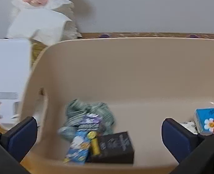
Query: Can you tell me which is farther away, the point at (x=160, y=122) or the point at (x=63, y=145)?
Result: the point at (x=160, y=122)
Query: Given the white stand at (x=8, y=77) and the small black box at (x=116, y=147), return the one farther from the camera.
Result: the white stand
Query: Is the point at (x=156, y=83) more than 32 inches from where the picture was taken? Write 1 for yes and 0 for no.
Result: 0
Query: How far from the camera would you say the beige bin at (x=150, y=55) is? In inches, please.
Result: 12.9 inches
Query: Which is the closer of the two, the point at (x=55, y=4) or the blue cartoon packet at (x=78, y=145)?
Result: the blue cartoon packet at (x=78, y=145)
Query: Tell me how much more distant the point at (x=18, y=11) is than the point at (x=57, y=129). In inches, please.
Result: 5.2 inches
Query: What's the z-distance of the point at (x=80, y=93) from the camera? In inches, please.
Result: 13.8 inches
Query: Distance of the small black box at (x=116, y=147) relative to the point at (x=57, y=129)? In inches, please.
Result: 4.0 inches
